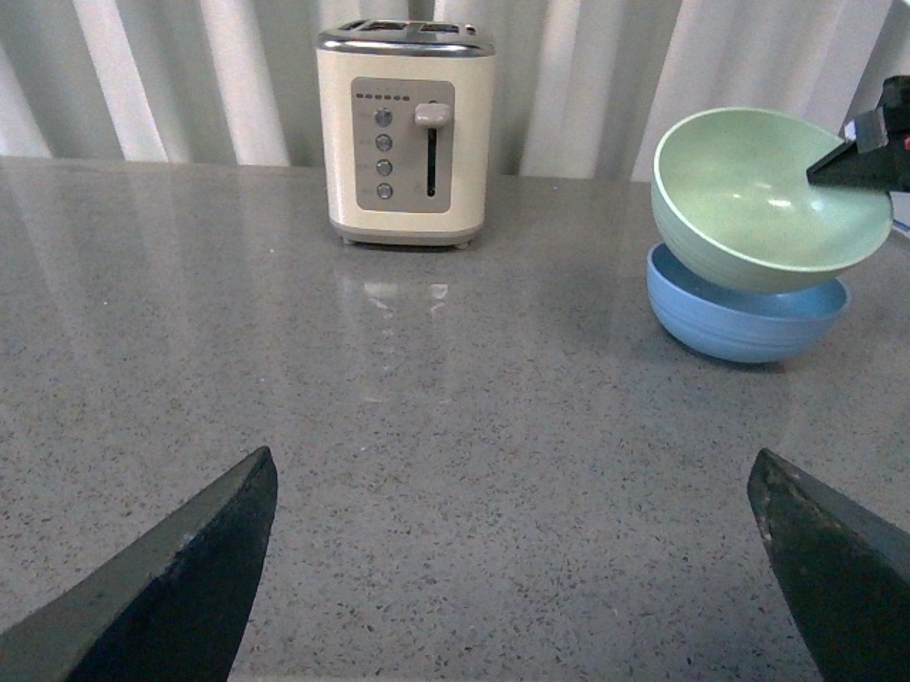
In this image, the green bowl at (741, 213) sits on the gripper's right.
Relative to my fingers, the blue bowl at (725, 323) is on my right.
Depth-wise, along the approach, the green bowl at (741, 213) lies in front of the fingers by 33cm.
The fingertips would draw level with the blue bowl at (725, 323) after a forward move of 24cm.
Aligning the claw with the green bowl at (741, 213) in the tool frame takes 20cm right and 5cm down.
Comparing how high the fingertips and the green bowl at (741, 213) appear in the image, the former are lower.
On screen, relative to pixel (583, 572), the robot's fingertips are higher.
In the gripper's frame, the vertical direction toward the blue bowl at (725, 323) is down.
